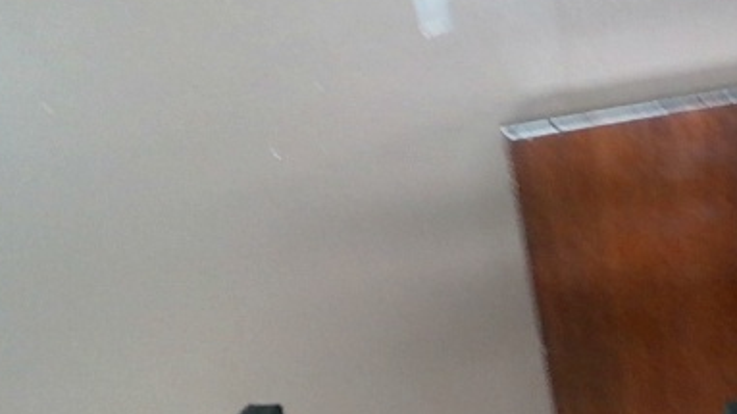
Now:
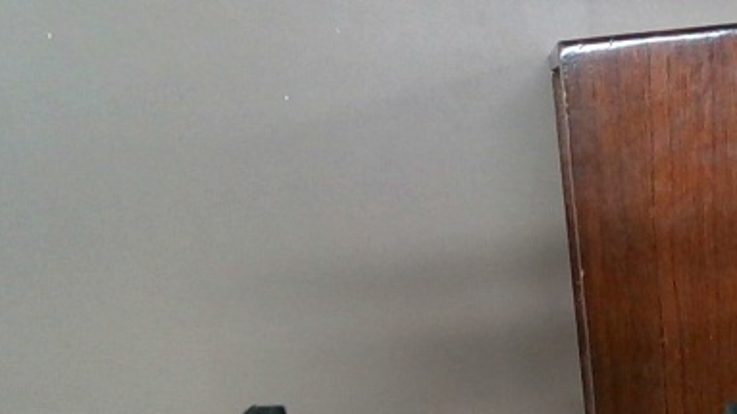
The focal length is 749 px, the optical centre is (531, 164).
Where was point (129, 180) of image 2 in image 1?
[135, 240]
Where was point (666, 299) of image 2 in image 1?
[627, 370]
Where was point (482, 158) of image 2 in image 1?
[467, 201]
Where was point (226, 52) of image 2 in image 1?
[213, 114]
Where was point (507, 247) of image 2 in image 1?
[498, 285]
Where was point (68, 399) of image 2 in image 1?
out of view
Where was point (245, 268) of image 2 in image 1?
[250, 317]
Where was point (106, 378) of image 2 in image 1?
out of view
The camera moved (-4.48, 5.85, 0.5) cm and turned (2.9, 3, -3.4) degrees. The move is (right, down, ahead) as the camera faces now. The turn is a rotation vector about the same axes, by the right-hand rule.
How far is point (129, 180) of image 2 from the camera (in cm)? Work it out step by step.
In image 1: (135, 240)
Lens distortion: small
Without the rotation = (135, 240) rotated by (-2.9, -3, 3.4) degrees = (76, 256)
Parallax in y = 256 − 180 = 76 px
Pixels from centre = 256 − 164 = 92 px
Depth = (focal length × move down − pixels from centre × move ahead) ÷ parallax = (749 × 5.85 − 92 × 0.5) ÷ 76 = (4381.65 − 46) ÷ 76 = 4335.65 ÷ 76 = 57.0 cm
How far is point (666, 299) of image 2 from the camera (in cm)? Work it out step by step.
In image 1: (627, 370)
Lens distortion: small
Without the rotation = (627, 370) rotated by (-2.9, -3, 3.4) degrees = (575, 415)
Parallax in y = 415 − 299 = 116 px
Pixels from centre = 415 − 164 = 251 px
Depth = (focal length × move down − pixels from centre × move ahead) ÷ parallax = (749 × 5.85 − 251 × 0.5) ÷ 116 = (4381.65 − 125.5) ÷ 116 = 4256.15 ÷ 116 = 36.7 cm
